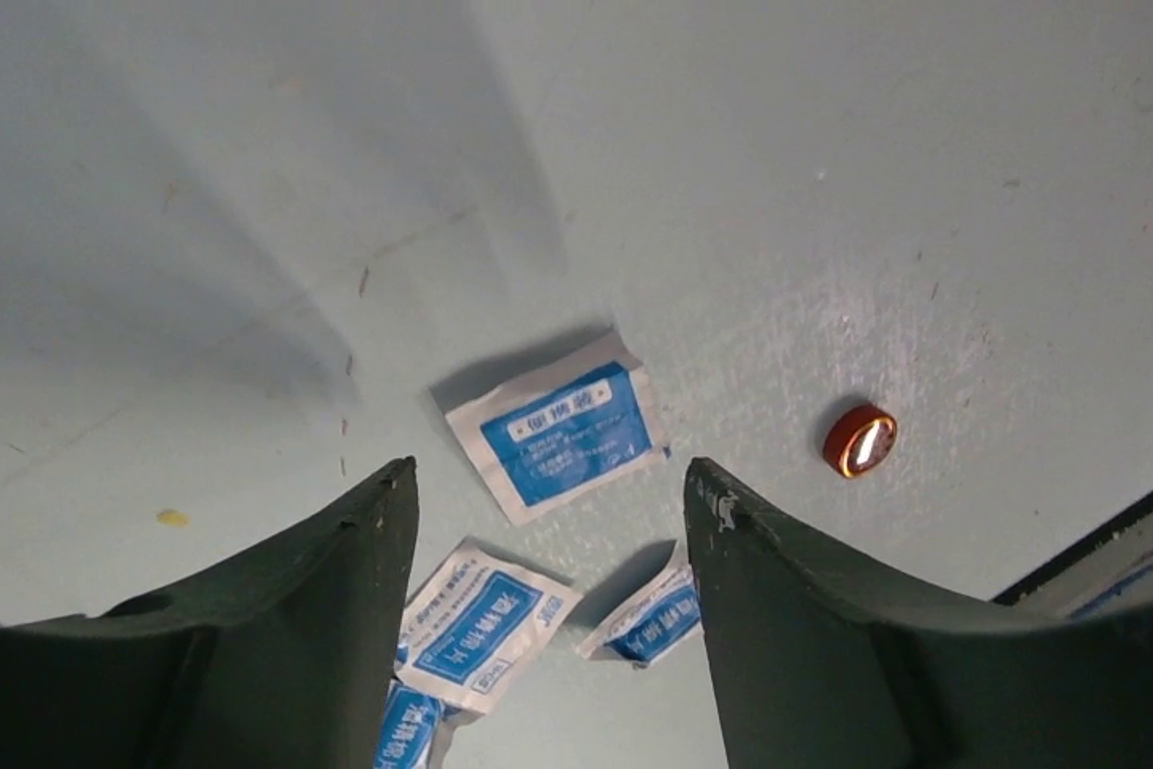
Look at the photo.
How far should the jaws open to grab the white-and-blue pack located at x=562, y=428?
48 mm
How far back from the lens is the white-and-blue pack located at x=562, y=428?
176 mm
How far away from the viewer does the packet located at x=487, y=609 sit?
201 mm
